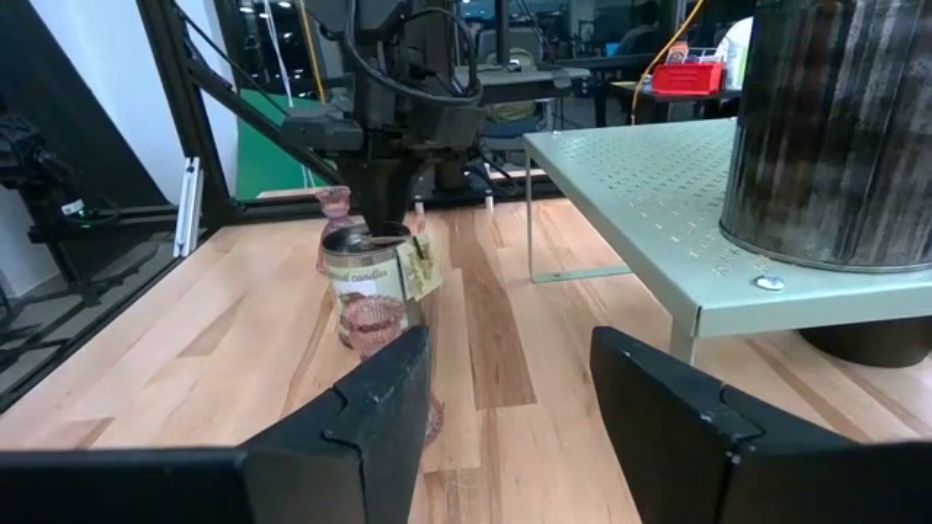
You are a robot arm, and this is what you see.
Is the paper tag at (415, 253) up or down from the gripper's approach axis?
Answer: down
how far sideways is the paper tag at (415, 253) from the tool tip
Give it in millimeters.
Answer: left: 56
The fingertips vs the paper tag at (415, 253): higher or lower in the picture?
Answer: lower
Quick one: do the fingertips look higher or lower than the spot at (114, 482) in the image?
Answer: higher
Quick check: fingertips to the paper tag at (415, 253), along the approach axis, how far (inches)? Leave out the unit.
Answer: 10.9
